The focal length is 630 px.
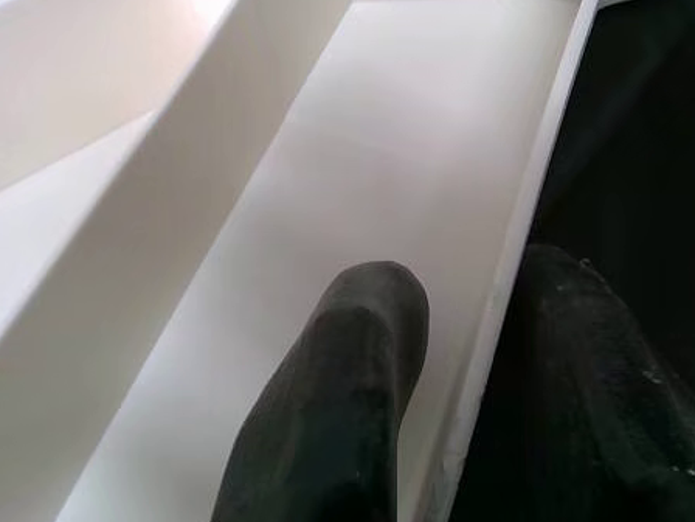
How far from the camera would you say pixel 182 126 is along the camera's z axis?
0.12 metres

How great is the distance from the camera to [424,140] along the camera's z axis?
150 mm

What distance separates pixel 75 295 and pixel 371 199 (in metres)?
0.07

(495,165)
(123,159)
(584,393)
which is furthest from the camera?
(495,165)

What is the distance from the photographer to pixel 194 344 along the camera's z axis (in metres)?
0.13

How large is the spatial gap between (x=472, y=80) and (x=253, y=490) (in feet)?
0.41

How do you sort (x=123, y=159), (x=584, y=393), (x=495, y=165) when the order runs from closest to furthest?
(x=584, y=393), (x=123, y=159), (x=495, y=165)

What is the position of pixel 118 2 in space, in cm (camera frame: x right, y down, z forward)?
(-5.1, -5.8, 14.3)

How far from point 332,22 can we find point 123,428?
4.38 inches

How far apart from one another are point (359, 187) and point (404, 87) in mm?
33

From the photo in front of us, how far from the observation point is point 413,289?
91mm

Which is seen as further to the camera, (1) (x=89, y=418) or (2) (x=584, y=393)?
(1) (x=89, y=418)

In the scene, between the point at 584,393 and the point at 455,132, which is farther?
the point at 455,132

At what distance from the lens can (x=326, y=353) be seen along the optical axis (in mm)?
69

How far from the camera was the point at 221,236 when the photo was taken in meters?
0.14

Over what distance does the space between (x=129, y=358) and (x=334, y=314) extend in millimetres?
62

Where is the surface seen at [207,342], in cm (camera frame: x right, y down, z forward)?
(-2.8, 1.6, 12.9)

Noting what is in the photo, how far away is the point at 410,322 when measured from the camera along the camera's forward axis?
8.4 cm

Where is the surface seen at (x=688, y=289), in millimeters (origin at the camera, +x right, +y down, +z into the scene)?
(66, 6, 118)

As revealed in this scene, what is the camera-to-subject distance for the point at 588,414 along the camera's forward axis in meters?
0.06

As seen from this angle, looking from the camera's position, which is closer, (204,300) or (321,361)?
(321,361)

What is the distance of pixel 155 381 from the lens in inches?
4.97

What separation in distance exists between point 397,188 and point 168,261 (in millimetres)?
53
